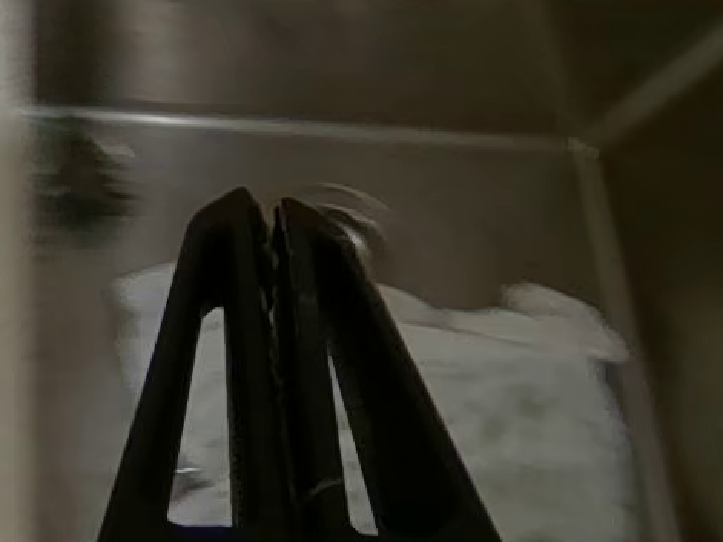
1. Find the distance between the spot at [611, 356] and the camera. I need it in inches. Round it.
31
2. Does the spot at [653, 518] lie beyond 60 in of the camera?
no
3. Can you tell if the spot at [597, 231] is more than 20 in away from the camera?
yes
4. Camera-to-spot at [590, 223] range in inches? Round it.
32
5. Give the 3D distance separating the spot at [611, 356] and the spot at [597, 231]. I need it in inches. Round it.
4
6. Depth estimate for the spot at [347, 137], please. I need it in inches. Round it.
29
